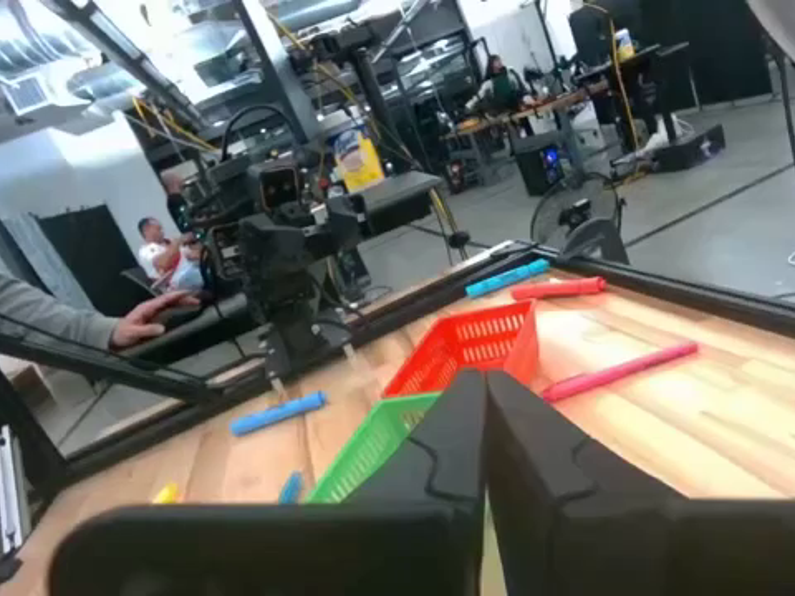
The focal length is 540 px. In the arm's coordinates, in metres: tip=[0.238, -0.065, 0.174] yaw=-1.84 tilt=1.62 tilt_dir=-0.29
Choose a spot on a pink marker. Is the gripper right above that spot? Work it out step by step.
Pink marker: pixel (587, 381)
Where the gripper would land: below the image
Error right in the image ≈ 0.060 m
Error up in the image ≈ 0.315 m
Image right, in the arm's axes = (cos(yaw), sin(yaw)) = (cos(-1.84), sin(-1.84)) = (-0.266, -0.964)
Image up, in the arm's axes = (-sin(yaw), cos(yaw)) = (0.964, -0.266)
Move = error right · image right + error up · image up = 0.060 · (-0.266, -0.964) + 0.315 · (0.964, -0.266) = (0.288, -0.142) m
Target = tip + move = (0.238, -0.065) + (0.288, -0.142) = (0.526, -0.207) m
Distance to move = √(0.288² + (-0.142)²) = 0.321 m
Lined up (within 0.02 m)? 0.321 ≥ 0.02, so no
